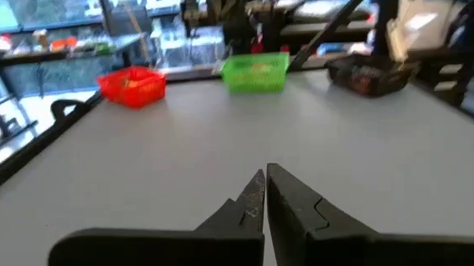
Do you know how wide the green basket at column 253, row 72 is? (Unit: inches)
5.6 inches
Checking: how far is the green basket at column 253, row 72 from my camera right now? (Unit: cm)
60.4 centimeters
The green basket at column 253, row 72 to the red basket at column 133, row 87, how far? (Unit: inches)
10.4 inches
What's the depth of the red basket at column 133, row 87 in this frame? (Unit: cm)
58.4 centimeters
